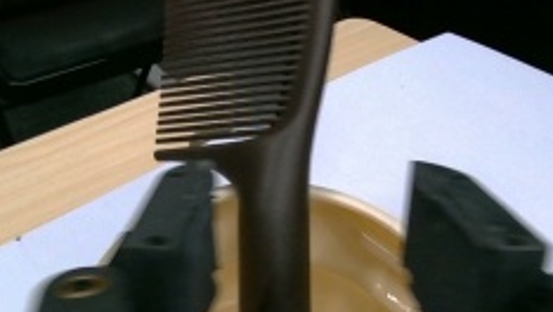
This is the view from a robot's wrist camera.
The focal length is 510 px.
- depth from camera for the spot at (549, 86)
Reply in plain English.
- Around 414 mm.
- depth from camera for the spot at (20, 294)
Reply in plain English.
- Around 224 mm.
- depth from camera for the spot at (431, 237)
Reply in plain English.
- Around 92 mm.
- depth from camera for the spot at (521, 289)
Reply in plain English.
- Around 76 mm.
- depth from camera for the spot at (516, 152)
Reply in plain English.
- Around 339 mm.
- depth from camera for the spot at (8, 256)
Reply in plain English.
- Around 240 mm.
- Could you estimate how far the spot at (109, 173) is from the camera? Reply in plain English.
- 317 mm, roughly.
